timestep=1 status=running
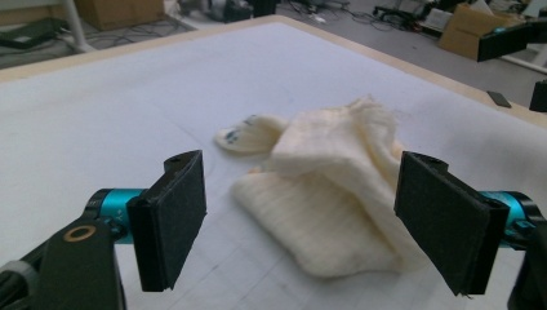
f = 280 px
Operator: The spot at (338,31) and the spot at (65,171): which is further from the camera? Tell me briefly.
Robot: The spot at (338,31) is farther.
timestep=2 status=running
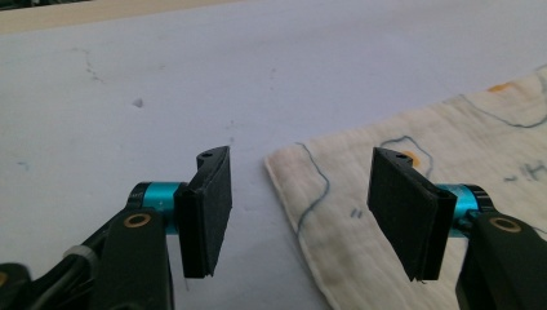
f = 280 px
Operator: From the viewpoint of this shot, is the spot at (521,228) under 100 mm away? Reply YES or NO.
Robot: YES.
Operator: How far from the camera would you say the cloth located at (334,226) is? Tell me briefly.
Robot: About 126 mm.
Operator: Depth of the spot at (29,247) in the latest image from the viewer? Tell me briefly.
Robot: 111 mm or so.
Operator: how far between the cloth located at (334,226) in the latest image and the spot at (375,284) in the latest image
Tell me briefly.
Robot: Approximately 28 mm.
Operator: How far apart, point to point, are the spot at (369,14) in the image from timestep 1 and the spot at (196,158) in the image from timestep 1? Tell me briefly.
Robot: Approximately 3698 mm.
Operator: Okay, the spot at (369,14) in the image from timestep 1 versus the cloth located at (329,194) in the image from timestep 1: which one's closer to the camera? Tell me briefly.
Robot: The cloth located at (329,194) in the image from timestep 1, I think.
